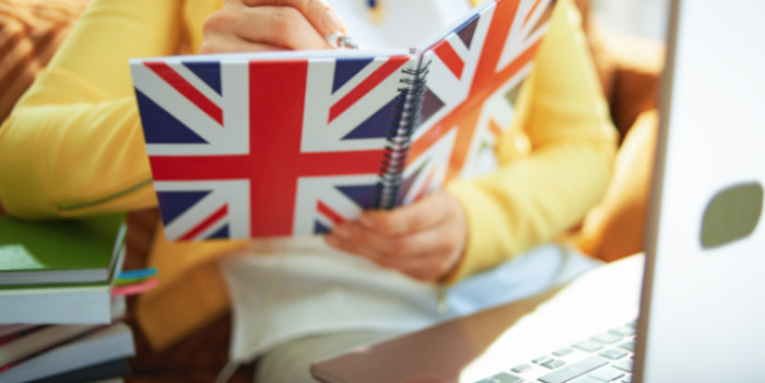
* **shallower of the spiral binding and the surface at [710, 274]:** surface at [710, 274]
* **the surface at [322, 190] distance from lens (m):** 0.802
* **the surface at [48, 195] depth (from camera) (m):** 0.763
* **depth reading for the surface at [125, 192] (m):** 0.765
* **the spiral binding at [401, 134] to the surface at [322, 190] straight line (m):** 0.089
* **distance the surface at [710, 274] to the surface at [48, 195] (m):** 0.499
